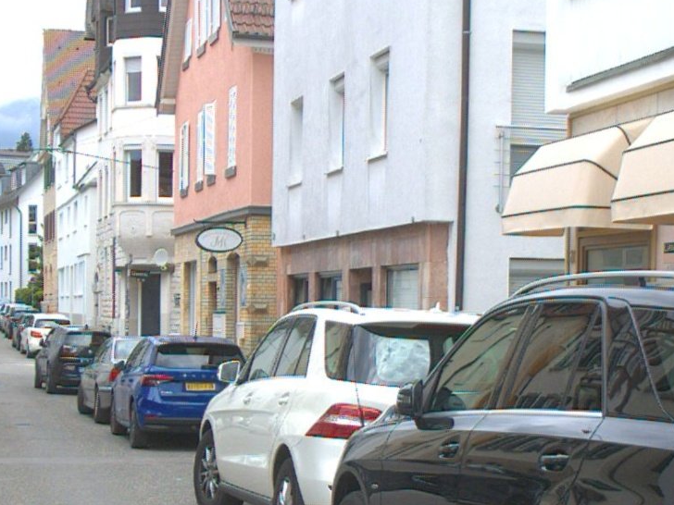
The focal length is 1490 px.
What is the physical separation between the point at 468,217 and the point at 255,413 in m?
8.89

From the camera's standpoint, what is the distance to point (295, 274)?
27449 mm

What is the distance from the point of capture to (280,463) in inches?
404

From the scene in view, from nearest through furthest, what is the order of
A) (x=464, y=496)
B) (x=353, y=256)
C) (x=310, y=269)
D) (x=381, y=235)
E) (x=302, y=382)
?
(x=464, y=496)
(x=302, y=382)
(x=381, y=235)
(x=353, y=256)
(x=310, y=269)

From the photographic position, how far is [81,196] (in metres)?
72.4

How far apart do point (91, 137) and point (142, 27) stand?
21220 mm

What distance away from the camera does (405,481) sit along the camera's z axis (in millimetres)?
7049

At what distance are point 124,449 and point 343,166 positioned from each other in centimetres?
634

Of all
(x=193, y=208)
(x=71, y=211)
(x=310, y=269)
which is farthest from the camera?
(x=71, y=211)

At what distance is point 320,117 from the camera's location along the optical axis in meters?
25.1

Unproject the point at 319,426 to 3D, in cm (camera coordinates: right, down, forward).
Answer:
(-11, 106, 949)

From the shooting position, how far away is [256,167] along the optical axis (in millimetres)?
31231

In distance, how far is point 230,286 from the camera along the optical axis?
3391 centimetres

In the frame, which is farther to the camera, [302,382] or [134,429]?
[134,429]

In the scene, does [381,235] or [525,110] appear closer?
[525,110]

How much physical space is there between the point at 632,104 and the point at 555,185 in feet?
3.32

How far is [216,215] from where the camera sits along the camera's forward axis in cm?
3542

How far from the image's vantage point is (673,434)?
467 cm

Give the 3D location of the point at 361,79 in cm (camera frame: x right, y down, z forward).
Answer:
(36, -248, 2269)

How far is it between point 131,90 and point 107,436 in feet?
114

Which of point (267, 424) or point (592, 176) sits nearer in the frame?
point (267, 424)

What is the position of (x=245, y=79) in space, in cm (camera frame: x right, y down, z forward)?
(-194, -353, 3205)

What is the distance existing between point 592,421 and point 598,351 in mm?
277
